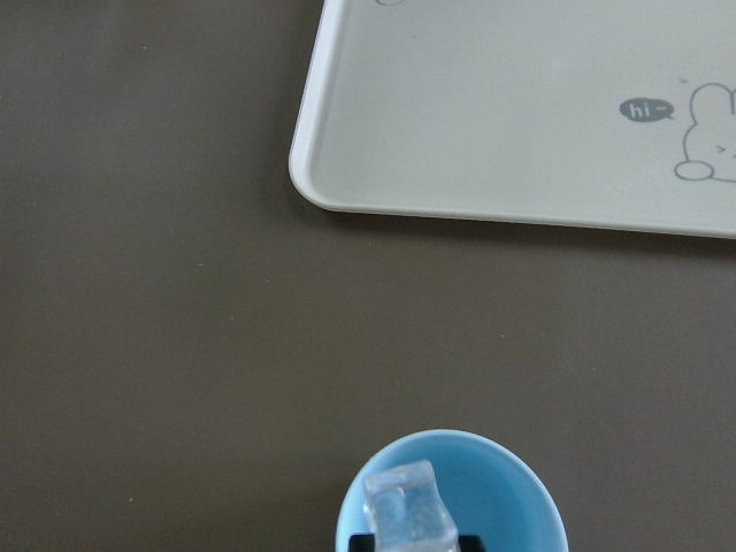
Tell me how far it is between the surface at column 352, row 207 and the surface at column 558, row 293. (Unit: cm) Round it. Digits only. 12
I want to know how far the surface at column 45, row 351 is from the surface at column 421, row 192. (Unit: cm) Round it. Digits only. 25
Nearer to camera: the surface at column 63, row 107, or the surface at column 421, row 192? surface at column 421, row 192
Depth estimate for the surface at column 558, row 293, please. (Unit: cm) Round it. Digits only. 28
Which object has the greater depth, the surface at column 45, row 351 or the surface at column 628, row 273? surface at column 45, row 351
